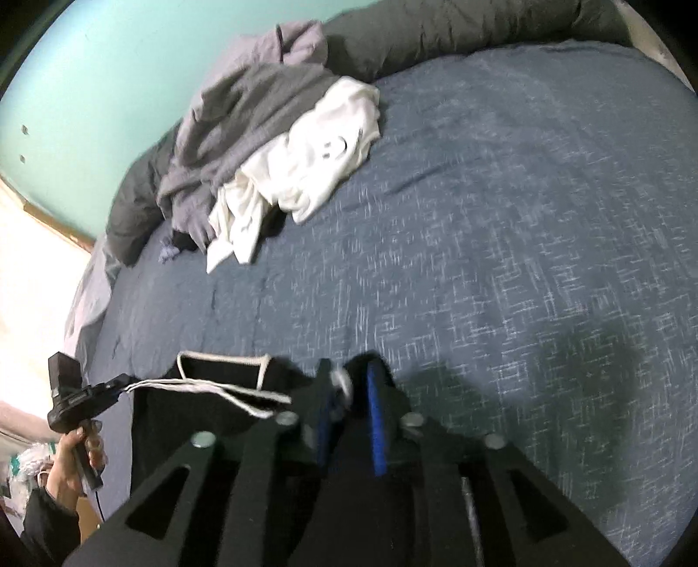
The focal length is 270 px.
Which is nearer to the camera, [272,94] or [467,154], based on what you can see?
[467,154]

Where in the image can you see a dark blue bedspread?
(501, 227)

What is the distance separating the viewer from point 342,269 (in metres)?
0.244

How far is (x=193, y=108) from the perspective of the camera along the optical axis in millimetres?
280

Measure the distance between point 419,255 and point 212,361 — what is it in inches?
9.65

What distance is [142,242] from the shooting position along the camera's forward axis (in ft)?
2.424

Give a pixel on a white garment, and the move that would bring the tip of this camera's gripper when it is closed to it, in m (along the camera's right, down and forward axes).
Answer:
(314, 161), offset (-0.044, -0.210, 0.172)

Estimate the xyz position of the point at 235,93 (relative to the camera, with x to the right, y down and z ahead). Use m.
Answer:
(-0.163, -0.296, 0.274)

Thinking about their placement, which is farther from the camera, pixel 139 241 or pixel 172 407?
pixel 139 241

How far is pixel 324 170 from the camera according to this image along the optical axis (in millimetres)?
296

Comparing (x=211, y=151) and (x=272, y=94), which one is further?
(x=211, y=151)

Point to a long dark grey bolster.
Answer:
(458, 31)

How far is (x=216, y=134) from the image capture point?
0.325m

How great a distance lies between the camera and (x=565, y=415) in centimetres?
10.8

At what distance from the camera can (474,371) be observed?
0.498 feet

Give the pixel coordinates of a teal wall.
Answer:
(109, 65)

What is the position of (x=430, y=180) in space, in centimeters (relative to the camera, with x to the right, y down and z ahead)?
(7.8, -11.6, 23.3)

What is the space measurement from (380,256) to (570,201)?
17.6 cm

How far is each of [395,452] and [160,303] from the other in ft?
1.850

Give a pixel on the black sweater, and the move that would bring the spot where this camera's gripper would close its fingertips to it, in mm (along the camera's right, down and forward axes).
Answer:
(209,418), offset (-146, 87, 102)

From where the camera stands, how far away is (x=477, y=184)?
0.671ft

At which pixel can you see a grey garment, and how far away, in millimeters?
(235, 122), 309 millimeters

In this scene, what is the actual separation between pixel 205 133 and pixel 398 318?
0.412m
